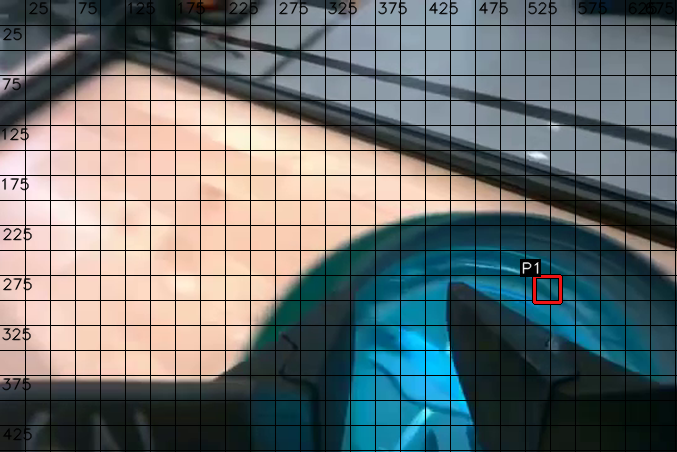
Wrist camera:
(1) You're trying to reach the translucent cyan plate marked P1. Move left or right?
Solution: Right
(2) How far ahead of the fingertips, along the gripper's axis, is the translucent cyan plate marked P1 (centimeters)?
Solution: 8.6 cm
